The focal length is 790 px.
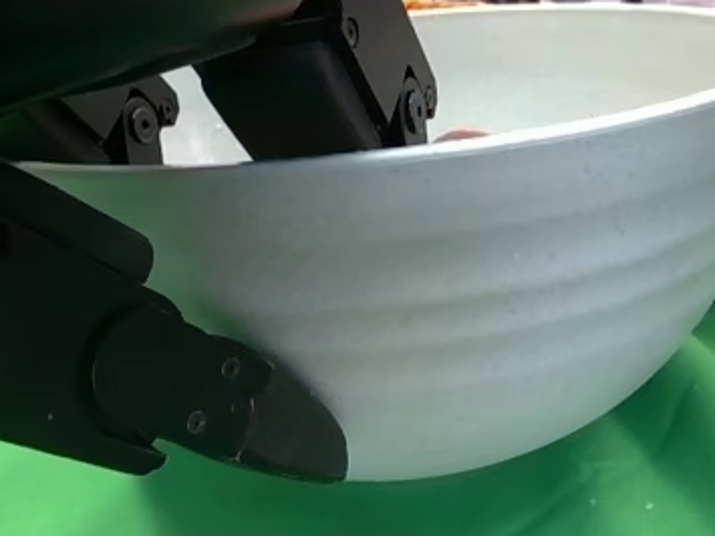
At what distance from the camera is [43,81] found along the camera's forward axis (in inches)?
2.98

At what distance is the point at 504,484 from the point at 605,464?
0.025 metres

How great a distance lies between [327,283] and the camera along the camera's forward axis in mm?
135

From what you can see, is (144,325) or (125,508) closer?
(144,325)

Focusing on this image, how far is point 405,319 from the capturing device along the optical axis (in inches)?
5.43

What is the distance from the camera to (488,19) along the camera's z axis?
0.989 feet

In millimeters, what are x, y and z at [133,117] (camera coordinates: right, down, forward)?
(-48, -32, 165)

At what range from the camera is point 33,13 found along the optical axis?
0.072 meters

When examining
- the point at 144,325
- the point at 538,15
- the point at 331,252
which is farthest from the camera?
the point at 538,15

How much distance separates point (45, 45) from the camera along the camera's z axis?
73 mm

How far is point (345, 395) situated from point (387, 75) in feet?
0.198

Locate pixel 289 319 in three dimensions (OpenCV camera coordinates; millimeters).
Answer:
(-12, 9, 141)

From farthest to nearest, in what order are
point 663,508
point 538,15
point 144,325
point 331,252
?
point 538,15
point 663,508
point 331,252
point 144,325

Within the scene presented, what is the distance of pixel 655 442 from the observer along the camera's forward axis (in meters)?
0.198

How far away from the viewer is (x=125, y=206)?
135mm

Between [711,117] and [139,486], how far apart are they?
158 mm

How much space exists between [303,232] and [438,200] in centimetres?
2.3

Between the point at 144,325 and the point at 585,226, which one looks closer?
the point at 144,325

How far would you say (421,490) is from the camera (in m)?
0.192

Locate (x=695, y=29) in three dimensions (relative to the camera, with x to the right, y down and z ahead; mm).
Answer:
(106, -75, 246)

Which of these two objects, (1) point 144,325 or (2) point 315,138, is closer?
(1) point 144,325

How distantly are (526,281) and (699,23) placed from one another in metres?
0.155

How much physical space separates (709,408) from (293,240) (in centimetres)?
12.7
